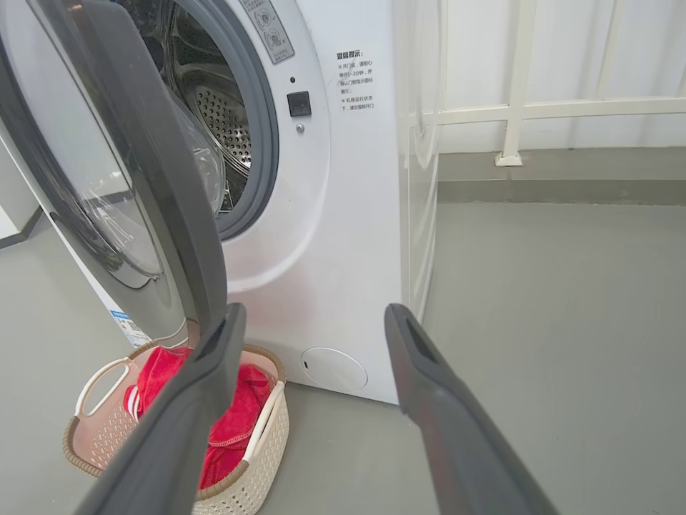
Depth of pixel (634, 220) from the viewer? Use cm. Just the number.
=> 84.9
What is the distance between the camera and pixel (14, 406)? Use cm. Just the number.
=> 60.0
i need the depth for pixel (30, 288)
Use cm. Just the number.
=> 94.0
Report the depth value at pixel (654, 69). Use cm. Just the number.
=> 83.4
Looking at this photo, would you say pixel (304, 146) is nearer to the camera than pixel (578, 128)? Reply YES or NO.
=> YES.
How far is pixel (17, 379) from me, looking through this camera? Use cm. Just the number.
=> 65.6
